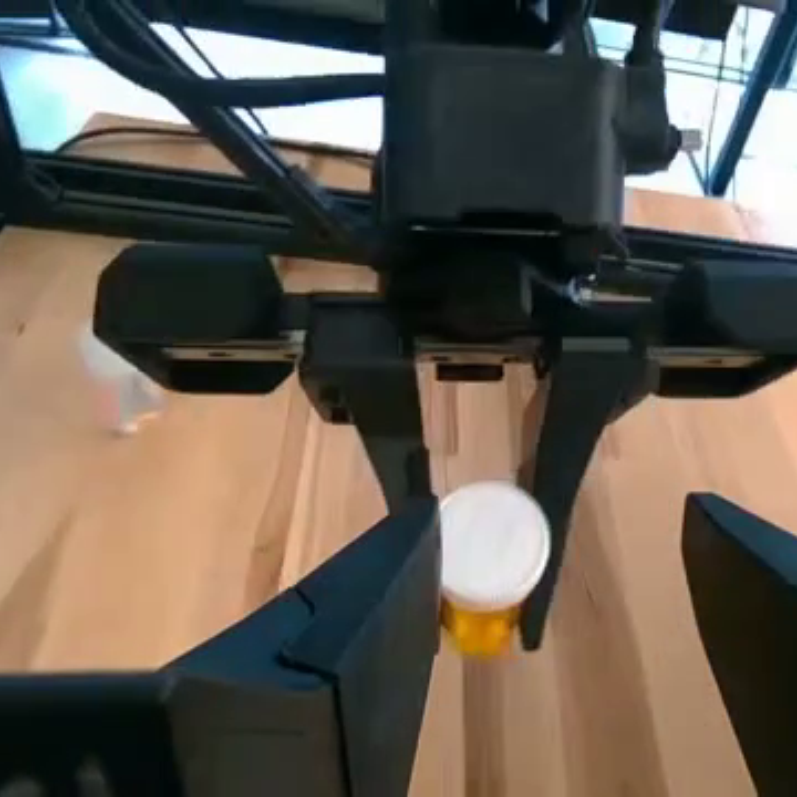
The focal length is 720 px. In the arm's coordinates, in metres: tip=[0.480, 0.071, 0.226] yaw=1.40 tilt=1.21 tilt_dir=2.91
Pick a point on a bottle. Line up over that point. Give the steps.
Bottle: pixel (492, 552)
Spot straight below the gripper: below the picture
Offset right in the picture ≈ -0.008 m
Offset up in the picture ≈ 0.022 m
Picture right, in the arm's axes = (cos(yaw), sin(yaw)) = (cos(1.40), sin(1.40)) = (0.170, 0.985)
Picture up, in the arm's axes = (-sin(yaw), cos(yaw)) = (-0.985, 0.170)
Move = offset right × picture right + offset up × picture up = -0.008 × (0.170, 0.985) + 0.022 × (-0.985, 0.170) = (-0.023, -0.004) m
New position = tip + move = (0.480, 0.071) + (-0.023, -0.004) = (0.457, 0.067) m
Distance to move = √((-0.023)² + (-0.004)²) = 0.023 m
Lined up before the move (within 0.02 m)? 0.023 ≥ 0.02, so no
